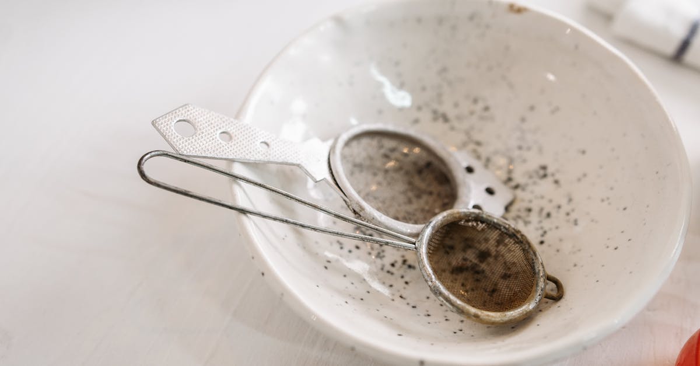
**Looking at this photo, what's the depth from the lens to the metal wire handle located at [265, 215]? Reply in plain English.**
The scene depth at the metal wire handle located at [265, 215] is 0.263 m.

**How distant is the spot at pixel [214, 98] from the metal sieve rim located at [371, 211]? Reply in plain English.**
The distance of the metal sieve rim located at [371, 211] from the spot at pixel [214, 98] is about 0.129 m.

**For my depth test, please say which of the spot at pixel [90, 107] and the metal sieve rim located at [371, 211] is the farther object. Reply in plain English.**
Given the spot at pixel [90, 107] and the metal sieve rim located at [371, 211], the farther one from the lens is the spot at pixel [90, 107].

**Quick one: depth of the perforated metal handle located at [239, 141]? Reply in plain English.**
Along the camera's viewing axis, the perforated metal handle located at [239, 141] is 0.283 m out.

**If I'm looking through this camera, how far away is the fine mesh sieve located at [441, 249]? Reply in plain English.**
The image puts the fine mesh sieve located at [441, 249] at a depth of 0.298 m.

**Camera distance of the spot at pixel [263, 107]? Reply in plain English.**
Looking through the camera, the spot at pixel [263, 107] is about 0.310 m away.

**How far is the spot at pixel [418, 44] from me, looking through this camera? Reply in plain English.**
The camera is separated from the spot at pixel [418, 44] by 0.354 m.

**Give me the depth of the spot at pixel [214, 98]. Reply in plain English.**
From the viewpoint of this photo, the spot at pixel [214, 98] is 0.378 m away.

